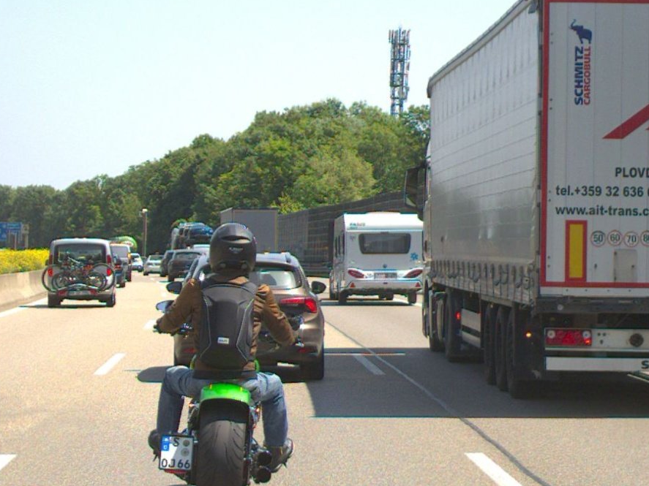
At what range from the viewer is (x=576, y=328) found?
24.5m

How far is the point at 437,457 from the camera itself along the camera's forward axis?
60.5 feet

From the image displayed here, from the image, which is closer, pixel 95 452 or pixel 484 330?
pixel 95 452

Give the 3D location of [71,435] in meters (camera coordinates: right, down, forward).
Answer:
(-2.07, 1.57, 20.43)

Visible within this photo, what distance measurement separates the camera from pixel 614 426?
21998mm

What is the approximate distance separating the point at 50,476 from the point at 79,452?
87.4 inches

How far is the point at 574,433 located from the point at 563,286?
1366 millimetres

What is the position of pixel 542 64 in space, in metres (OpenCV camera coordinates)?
(2.15, -1.74, 24.67)

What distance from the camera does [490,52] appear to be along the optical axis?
101 ft

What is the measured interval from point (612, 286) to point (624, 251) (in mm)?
333

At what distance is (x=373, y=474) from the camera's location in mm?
17107

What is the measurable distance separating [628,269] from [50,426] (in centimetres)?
540

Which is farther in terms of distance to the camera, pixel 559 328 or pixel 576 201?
pixel 559 328

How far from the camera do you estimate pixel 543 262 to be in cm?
2428

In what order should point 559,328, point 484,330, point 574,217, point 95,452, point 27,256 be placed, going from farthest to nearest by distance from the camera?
point 27,256, point 484,330, point 559,328, point 574,217, point 95,452

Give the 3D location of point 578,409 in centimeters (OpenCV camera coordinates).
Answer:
(247, 161, 2435)

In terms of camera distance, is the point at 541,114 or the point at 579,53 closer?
the point at 579,53

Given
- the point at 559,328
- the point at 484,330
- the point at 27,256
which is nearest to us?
the point at 559,328

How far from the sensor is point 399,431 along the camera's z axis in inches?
820

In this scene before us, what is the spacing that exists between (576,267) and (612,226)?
0.53 meters

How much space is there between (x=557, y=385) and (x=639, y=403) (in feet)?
2.87

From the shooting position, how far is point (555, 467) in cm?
1788

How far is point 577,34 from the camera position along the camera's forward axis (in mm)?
22480
